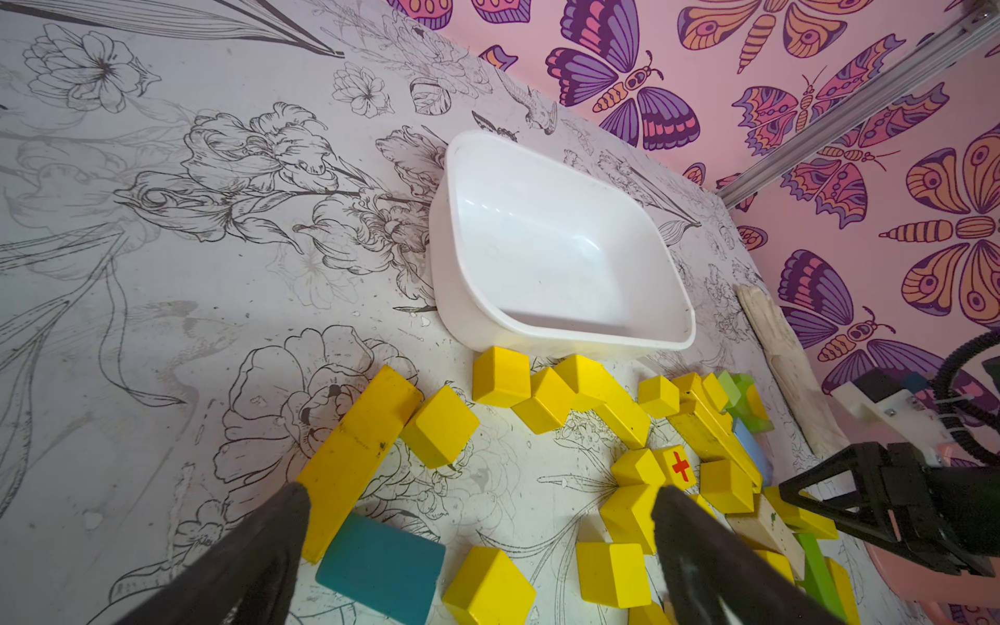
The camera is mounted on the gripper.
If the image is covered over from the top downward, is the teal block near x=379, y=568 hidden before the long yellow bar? no
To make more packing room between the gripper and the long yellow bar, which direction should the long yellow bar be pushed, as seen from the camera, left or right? left
